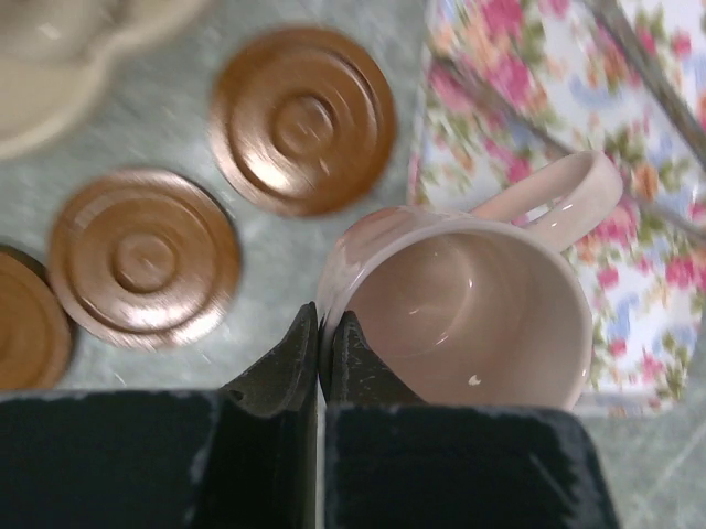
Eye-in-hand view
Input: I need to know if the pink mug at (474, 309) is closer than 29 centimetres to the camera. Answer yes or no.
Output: Yes
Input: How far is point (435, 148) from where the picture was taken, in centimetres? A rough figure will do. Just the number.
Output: 27
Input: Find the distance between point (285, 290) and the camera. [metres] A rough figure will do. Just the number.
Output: 0.28
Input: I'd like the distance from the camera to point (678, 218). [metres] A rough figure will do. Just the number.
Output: 0.30
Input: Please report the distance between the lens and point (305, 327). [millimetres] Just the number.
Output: 121
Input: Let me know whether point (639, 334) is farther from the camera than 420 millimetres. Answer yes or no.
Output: No
